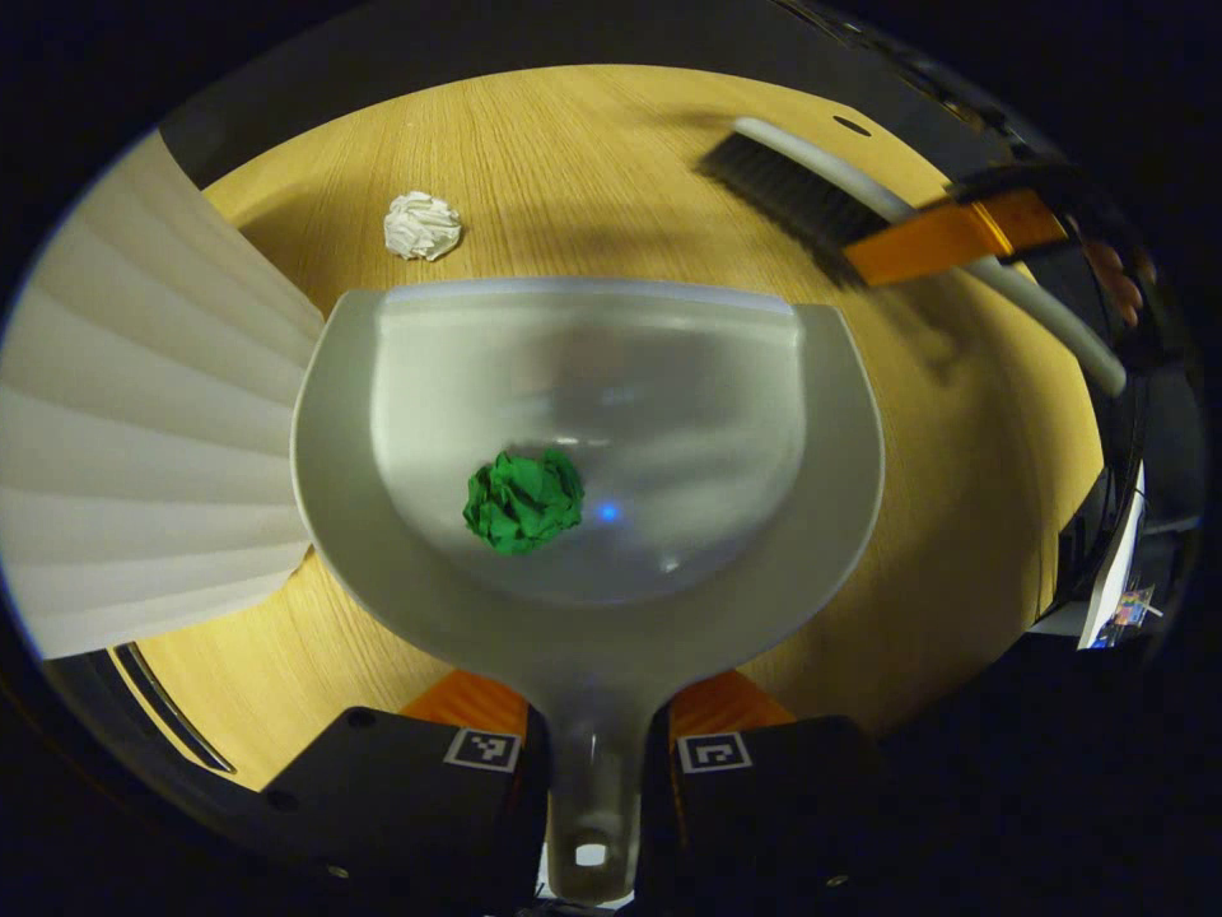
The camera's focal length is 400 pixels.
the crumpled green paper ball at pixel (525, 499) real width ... 4.8 centimetres
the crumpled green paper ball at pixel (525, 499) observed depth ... 14.0 centimetres
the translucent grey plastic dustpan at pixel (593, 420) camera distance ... 15.8 centimetres
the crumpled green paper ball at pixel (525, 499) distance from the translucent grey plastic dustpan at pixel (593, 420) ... 4.5 centimetres
